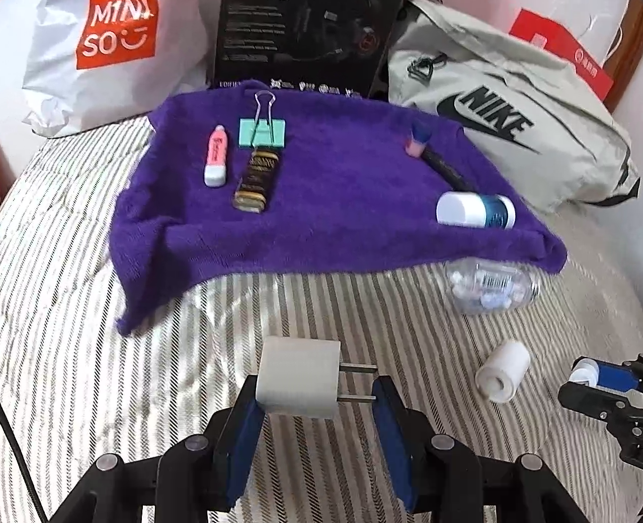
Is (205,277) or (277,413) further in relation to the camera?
(205,277)

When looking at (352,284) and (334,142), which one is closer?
(352,284)

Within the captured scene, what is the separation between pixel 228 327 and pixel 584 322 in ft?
1.116

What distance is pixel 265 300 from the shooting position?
0.589 ft

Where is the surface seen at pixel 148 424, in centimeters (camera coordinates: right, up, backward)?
(-8.7, -7.8, -12.0)

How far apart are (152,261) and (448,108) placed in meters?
0.380

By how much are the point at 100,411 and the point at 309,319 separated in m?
0.131

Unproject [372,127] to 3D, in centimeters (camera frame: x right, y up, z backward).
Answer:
(5.8, 15.6, -33.1)

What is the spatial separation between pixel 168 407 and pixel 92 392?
4.8 cm

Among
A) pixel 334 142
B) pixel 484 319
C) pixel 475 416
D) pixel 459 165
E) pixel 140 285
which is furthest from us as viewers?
pixel 459 165

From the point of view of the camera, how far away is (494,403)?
0.164 m

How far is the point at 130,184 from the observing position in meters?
0.171

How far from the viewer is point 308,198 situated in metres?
0.237

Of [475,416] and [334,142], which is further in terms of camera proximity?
[334,142]

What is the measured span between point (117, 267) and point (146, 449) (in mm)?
90

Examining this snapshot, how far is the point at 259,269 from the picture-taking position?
0.606ft

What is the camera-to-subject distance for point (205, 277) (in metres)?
0.175

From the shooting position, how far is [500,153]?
1.102ft

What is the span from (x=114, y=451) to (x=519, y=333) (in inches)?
11.22

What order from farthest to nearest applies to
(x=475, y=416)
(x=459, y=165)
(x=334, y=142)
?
(x=459, y=165) → (x=334, y=142) → (x=475, y=416)

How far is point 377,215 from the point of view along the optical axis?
0.793 feet

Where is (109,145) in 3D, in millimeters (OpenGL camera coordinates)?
(-219, 131, -254)

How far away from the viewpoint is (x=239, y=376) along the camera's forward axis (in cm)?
14.7
